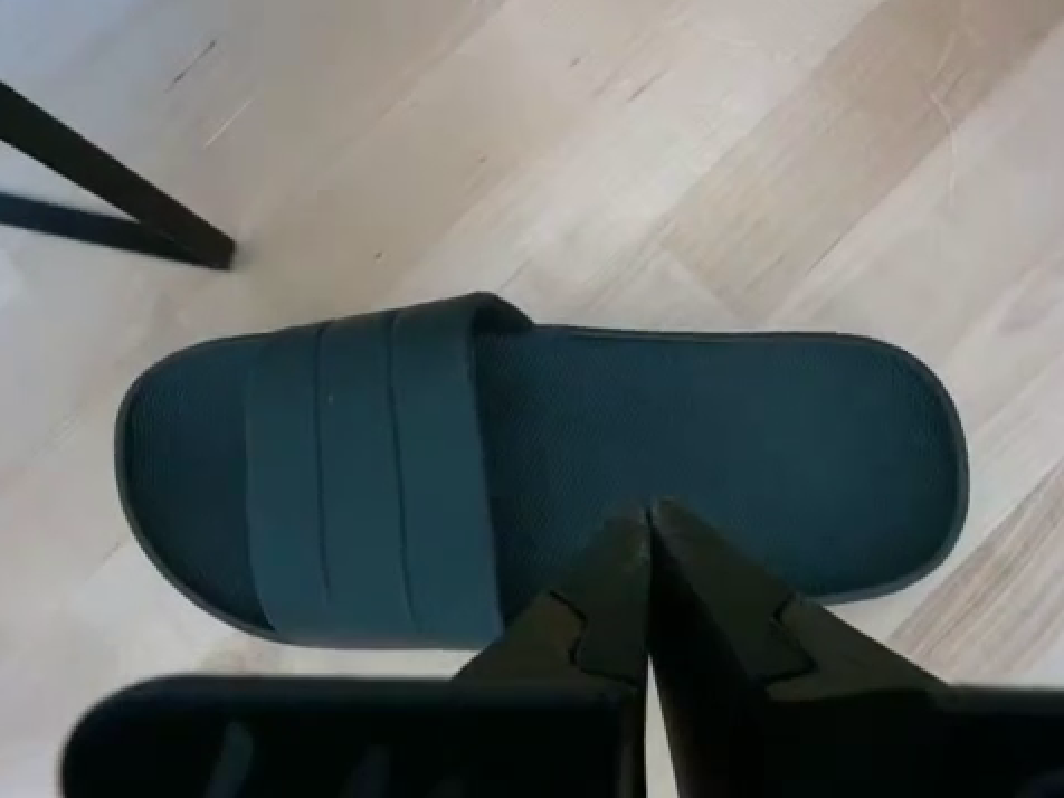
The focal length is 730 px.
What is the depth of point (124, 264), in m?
0.247
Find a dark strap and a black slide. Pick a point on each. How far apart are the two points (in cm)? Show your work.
Dark strap: pixel (367, 506), depth ≈ 17.0 cm
Black slide: pixel (383, 461), depth ≈ 16.9 cm
Difference in the image plane ≈ 1.1 cm
Depth difference = 17.0 − 16.9 = 0.1 cm
Straight-line distance = √(difference in the image plane² + depth difference²) = √(1.1² + 0.1²) = 1.1 cm
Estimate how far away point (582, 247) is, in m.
0.236
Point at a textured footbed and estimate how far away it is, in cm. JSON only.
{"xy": [790, 430], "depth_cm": 19.5}
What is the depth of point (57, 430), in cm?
23.9
